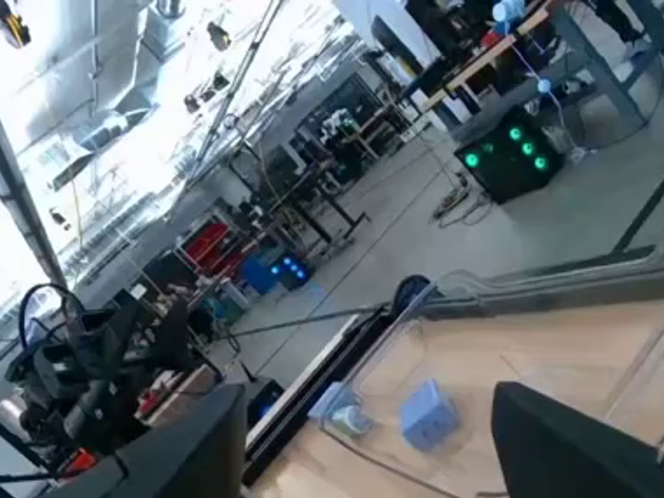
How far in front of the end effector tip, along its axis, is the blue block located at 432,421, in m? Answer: ~0.340m
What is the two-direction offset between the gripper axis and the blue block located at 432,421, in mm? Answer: right 85mm, down 212mm
